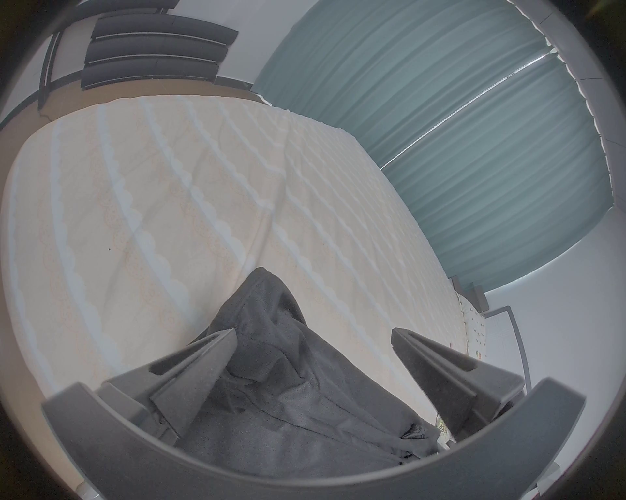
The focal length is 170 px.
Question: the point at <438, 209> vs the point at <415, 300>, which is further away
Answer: The point at <438, 209>, I'd say.

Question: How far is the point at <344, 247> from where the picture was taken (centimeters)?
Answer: Its depth is about 31.6 centimeters.

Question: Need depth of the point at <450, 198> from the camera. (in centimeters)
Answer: It's roughly 113.8 centimeters from the lens.

